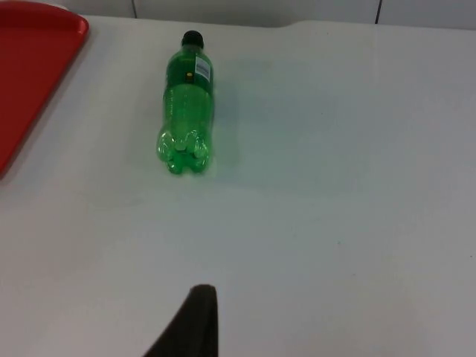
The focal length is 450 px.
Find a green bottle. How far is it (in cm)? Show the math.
Location: (184, 141)
Edges: (163, 101), (213, 104)
Size in the image = sqrt((213 - 163)^2 + (104 - 101)^2) = 50 px
Physical size ≈ 5.9 cm
Distance = focal length * physical size / size in the image = 450 * 5.9 / 50 = 53.1 cm
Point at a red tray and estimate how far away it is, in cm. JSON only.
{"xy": [42, 36], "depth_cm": 71.3}
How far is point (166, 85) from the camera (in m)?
0.559
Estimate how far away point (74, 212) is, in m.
0.491
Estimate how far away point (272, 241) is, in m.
0.458
